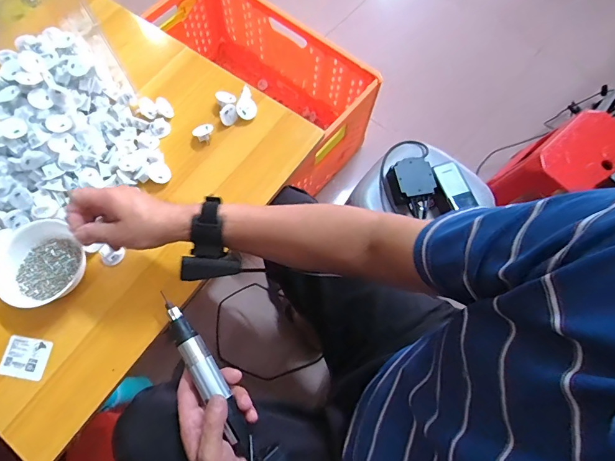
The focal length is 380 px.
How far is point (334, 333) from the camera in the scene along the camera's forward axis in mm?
605

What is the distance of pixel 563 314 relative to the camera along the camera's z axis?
22.6cm

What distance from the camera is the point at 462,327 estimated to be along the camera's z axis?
0.323m

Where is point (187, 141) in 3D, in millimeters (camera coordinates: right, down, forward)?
(-191, -142, 593)

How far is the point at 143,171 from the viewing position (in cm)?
55.1

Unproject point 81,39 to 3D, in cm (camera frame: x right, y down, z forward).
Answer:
(-34.8, -29.4, 56.3)

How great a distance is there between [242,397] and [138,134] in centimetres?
41.8

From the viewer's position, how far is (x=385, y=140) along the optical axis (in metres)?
1.204

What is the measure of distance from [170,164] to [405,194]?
1.496 feet

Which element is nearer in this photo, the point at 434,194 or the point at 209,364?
the point at 209,364

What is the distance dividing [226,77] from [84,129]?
9.79 inches

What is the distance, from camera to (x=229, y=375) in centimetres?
45.6

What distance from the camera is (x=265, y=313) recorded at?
0.992 meters

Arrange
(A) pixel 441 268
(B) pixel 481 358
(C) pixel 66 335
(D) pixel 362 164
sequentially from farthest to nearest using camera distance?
(D) pixel 362 164 → (C) pixel 66 335 → (A) pixel 441 268 → (B) pixel 481 358

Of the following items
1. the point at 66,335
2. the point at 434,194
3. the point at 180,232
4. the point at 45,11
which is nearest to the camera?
the point at 180,232

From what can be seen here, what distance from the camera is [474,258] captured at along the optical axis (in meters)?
0.299

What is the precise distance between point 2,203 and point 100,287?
0.645 ft

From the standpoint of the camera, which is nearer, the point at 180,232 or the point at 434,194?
the point at 180,232

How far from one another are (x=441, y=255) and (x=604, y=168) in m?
0.869

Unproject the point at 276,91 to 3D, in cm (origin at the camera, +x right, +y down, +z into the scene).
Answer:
(-10.7, -46.8, 127.8)

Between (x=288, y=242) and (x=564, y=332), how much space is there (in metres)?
0.263

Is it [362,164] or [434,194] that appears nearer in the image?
[434,194]

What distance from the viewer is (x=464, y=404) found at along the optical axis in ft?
0.968
